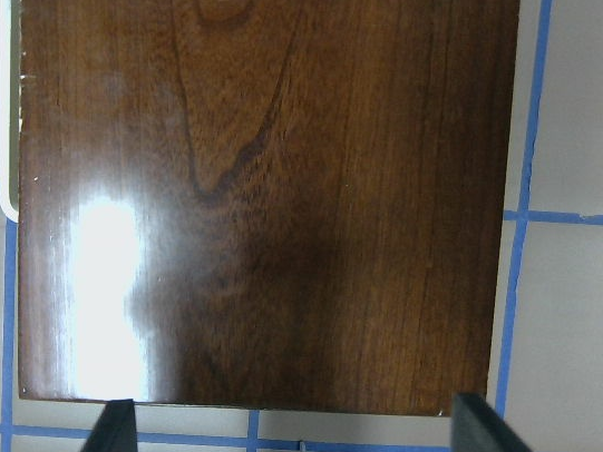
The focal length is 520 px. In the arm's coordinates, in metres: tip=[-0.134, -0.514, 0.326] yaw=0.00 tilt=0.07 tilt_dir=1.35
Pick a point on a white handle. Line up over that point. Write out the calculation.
White handle: at (5, 182)
Going straight down, the gripper lands at: (270, 317)
Offset right in the image ≈ -0.166 m
Offset up in the image ≈ 0.079 m
Image right, in the arm's axes = (cos(yaw), sin(yaw)) = (cos(0.00), sin(0.00)) = (1.000, 0.000)
Image up, in the arm's axes = (-sin(yaw), cos(yaw)) = (0.000, 1.000)
Move = offset right × image right + offset up × image up = -0.166 × (1.000, 0.000) + 0.079 × (0.000, 1.000) = (-0.166, 0.079) m
New position = tip + move = (-0.134, -0.514) + (-0.166, 0.079) = (-0.300, -0.435) m
Distance to move = √((-0.166)² + 0.079²) = 0.184 m
Lined up already (within 0.02 m)? 0.184 ≥ 0.02, so no
